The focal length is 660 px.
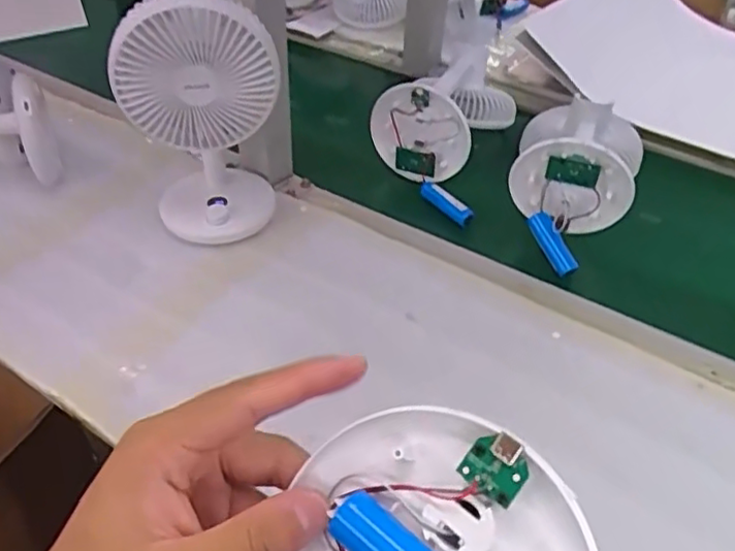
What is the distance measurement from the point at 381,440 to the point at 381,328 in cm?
31.6

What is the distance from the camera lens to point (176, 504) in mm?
223

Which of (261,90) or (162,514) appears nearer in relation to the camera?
(162,514)

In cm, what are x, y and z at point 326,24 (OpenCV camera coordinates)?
(-6.9, -42.0, 111.9)

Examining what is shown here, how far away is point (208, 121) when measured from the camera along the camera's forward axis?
576 mm

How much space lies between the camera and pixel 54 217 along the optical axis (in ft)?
2.376

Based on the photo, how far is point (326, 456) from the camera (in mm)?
236

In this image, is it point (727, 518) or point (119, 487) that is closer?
point (119, 487)

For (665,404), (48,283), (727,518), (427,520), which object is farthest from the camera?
(48,283)

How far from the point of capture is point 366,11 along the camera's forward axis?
3.333ft

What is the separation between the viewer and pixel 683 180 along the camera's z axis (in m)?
0.740

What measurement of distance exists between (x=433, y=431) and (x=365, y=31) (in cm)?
94.1

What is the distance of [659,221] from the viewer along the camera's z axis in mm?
698

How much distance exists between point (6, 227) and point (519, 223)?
546 mm

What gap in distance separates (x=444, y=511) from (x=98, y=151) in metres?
0.706

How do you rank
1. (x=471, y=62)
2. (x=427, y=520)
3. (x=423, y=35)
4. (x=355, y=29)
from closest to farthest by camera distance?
1. (x=427, y=520)
2. (x=471, y=62)
3. (x=423, y=35)
4. (x=355, y=29)

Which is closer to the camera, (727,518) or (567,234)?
(727,518)

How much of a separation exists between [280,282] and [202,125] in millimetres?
155

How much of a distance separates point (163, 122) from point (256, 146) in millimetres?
122

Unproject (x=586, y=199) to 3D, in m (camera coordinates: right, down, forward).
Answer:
(0.211, -0.073, 0.647)

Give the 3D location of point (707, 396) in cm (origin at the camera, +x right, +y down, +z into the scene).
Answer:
(25.8, 9.2, 50.9)

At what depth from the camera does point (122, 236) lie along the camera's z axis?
66.5 cm

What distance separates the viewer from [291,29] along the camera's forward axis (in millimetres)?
1049
